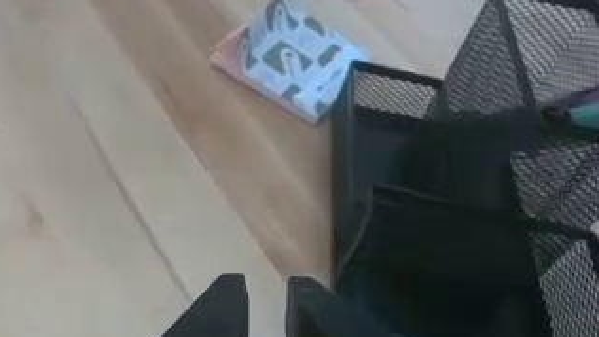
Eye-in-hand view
camera range to the surface at column 63, row 82: 333mm
the surface at column 374, row 192 depth from viewpoint: 270mm
the surface at column 38, row 93 camera range: 322mm
lens-to-surface at column 455, row 275 distance: 305mm
